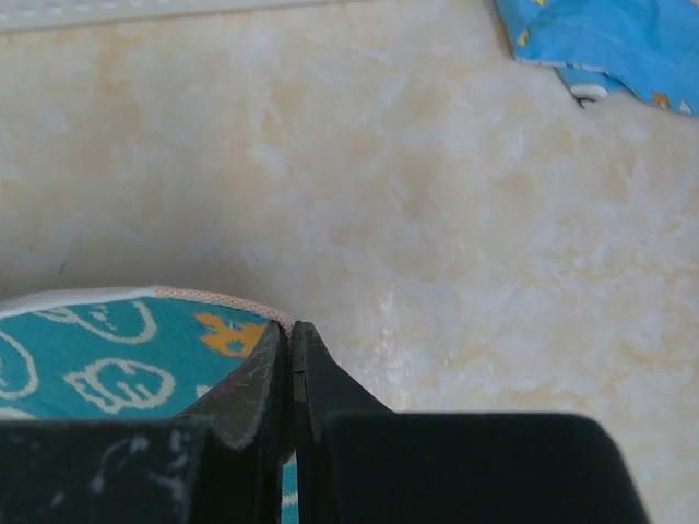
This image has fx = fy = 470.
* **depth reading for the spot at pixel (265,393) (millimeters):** 87
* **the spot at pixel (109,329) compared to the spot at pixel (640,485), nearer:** spot at pixel (109,329)
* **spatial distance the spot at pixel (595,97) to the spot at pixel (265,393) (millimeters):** 293
